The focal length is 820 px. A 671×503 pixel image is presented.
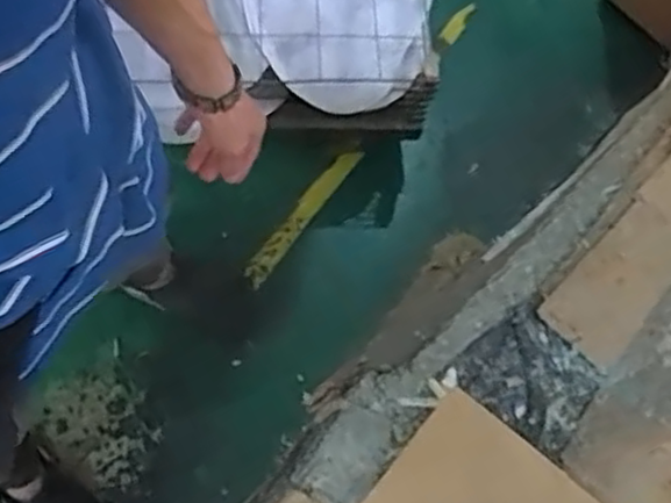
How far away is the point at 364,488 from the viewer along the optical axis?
710 mm

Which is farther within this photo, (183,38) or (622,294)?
(622,294)

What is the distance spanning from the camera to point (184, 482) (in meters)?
1.371

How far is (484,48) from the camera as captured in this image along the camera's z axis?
173.9 cm

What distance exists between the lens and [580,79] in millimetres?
1743

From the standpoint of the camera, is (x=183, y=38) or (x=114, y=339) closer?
(x=183, y=38)

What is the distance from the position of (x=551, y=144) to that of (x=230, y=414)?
0.839 meters

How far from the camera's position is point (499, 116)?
66.40 inches

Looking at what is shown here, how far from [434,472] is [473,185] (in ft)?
3.279

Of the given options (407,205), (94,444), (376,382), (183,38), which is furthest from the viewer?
(407,205)

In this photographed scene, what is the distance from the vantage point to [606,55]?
1.780 meters

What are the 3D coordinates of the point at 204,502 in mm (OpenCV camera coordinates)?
(-219, 418, 1358)

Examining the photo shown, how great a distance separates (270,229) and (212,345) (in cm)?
25.2

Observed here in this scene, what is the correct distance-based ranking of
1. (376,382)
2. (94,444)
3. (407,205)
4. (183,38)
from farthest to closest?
(407,205) > (94,444) > (376,382) > (183,38)

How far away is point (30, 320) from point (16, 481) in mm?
831

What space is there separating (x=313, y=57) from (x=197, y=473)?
0.741 meters

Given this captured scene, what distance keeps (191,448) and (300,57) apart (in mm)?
702

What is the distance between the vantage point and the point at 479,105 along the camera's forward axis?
1693 mm

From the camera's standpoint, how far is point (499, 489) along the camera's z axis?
692 millimetres

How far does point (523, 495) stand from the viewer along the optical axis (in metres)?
0.690

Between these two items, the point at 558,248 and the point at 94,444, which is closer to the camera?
the point at 558,248

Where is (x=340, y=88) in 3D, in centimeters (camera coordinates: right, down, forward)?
(0.8, -28.2, 142.2)

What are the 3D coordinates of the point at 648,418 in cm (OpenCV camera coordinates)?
(27.7, 14.9, 73.7)
